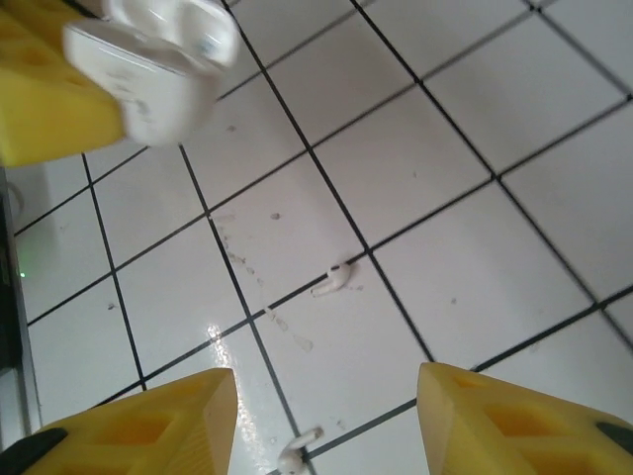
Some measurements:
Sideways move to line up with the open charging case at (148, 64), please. 0.052 m left
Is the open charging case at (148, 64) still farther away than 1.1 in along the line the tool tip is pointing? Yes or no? yes
